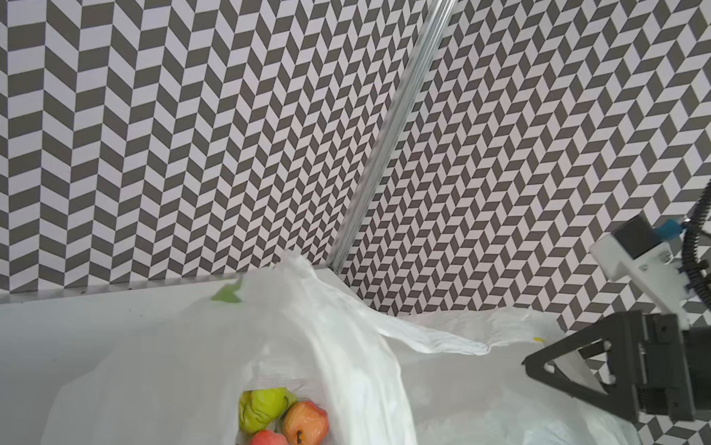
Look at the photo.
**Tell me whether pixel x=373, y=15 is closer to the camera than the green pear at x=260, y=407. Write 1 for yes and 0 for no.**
0

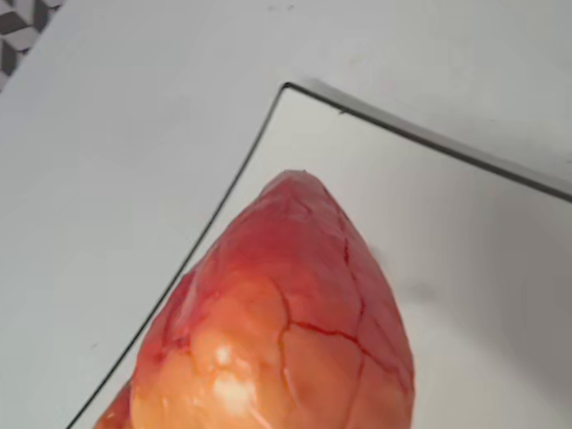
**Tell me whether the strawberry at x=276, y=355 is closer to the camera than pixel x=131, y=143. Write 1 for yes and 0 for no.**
1

